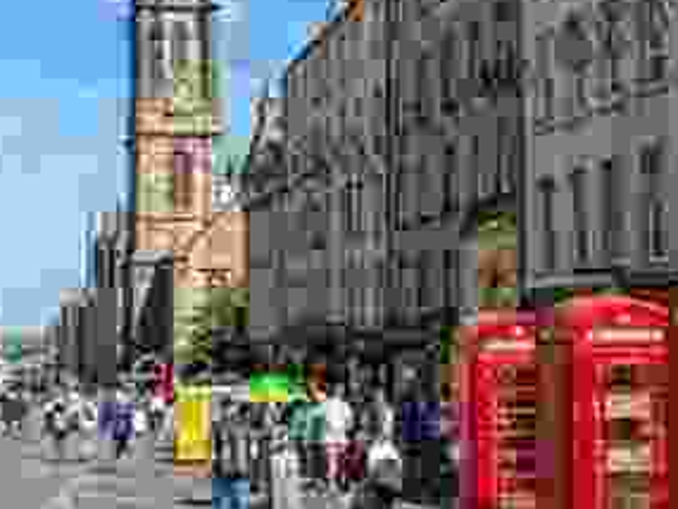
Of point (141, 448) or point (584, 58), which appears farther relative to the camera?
point (141, 448)

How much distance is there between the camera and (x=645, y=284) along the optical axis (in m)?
29.3

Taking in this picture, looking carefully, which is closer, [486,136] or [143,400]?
[486,136]

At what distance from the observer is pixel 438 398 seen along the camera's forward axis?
1322 inches

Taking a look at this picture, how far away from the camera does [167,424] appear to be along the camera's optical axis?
6074 cm

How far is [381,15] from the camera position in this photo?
172ft

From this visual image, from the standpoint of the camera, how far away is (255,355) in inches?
3127

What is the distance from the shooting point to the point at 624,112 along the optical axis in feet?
102

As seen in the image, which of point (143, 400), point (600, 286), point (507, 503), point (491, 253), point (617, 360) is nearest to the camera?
point (617, 360)

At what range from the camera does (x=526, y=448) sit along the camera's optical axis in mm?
17517

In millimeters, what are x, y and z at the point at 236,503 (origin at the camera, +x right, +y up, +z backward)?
(-1175, -2849, -18502)

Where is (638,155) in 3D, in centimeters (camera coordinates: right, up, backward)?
(549, 183, -3031)

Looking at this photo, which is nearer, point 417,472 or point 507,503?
point 507,503

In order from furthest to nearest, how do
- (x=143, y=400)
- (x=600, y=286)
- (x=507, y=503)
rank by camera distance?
1. (x=143, y=400)
2. (x=600, y=286)
3. (x=507, y=503)

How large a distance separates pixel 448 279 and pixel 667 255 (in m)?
16.4

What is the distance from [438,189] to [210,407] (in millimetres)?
10204

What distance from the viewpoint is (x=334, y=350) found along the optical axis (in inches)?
2274

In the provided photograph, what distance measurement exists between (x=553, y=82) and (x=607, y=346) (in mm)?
22339

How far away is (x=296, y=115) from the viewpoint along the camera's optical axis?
70.5 m

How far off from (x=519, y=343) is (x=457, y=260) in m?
25.8

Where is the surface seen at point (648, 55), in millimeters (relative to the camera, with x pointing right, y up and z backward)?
(5601, 3626, -29938)

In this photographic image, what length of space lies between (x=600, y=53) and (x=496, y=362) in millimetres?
16291

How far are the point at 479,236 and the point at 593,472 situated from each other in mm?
25928
